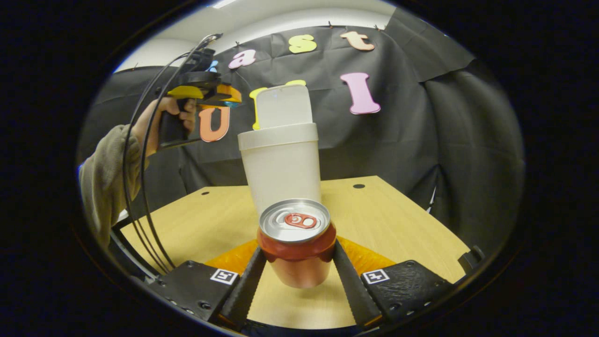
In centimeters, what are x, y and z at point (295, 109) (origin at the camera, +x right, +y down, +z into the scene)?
(-1.9, -25.2, 47.0)

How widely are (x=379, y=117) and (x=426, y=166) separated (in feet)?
1.383

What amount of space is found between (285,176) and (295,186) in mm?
38

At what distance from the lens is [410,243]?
0.736 feet

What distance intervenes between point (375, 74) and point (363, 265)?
94.4 centimetres

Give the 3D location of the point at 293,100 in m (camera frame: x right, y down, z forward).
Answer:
(-0.026, -0.287, 0.461)

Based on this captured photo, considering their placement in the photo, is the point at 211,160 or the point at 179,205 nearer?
the point at 179,205

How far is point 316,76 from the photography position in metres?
0.688

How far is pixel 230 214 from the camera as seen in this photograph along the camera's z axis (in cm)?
50.5

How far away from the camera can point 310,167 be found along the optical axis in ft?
1.145

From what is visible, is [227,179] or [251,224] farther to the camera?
[227,179]

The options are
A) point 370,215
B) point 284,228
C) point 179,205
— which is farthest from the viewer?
point 179,205

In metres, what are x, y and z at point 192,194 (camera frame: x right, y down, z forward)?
(-0.727, 0.159, 0.796)

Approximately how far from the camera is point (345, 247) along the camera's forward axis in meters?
0.113

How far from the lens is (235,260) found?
89 mm

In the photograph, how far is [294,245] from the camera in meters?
0.096

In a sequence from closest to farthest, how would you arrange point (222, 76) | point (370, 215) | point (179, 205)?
point (370, 215)
point (179, 205)
point (222, 76)

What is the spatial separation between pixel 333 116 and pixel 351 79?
11.00 inches

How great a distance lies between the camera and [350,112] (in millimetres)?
673

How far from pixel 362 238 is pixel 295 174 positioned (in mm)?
233

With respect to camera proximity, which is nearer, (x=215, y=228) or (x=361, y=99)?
(x=215, y=228)

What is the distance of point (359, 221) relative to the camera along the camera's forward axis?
0.367 m

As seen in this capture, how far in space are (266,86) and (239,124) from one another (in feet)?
1.044
